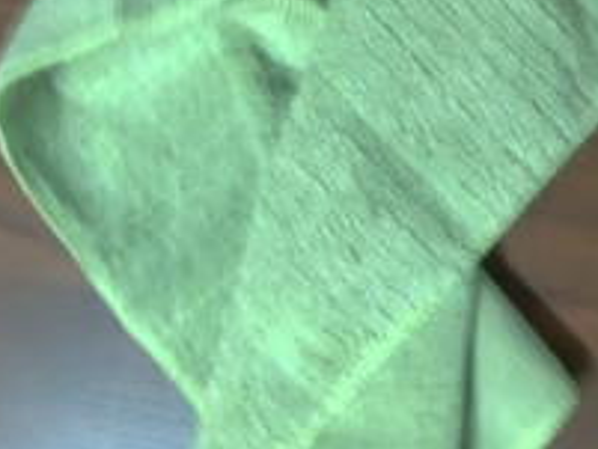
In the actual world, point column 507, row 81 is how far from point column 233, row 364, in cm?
I get 12.1 cm.
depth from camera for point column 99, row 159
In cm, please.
Around 31.9 cm.
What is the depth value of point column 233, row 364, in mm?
308 mm, roughly.
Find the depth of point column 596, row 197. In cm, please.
I'd estimate 28.6 cm.
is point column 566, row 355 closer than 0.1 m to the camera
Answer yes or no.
No.
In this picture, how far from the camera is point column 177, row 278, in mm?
Its depth is about 314 mm.
